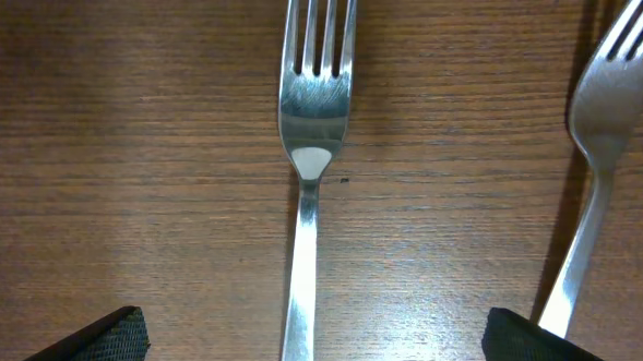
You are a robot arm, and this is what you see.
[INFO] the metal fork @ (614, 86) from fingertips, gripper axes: 10.9 centimeters right, 5.4 centimeters up and 6.0 centimeters forward
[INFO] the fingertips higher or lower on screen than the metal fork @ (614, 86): lower
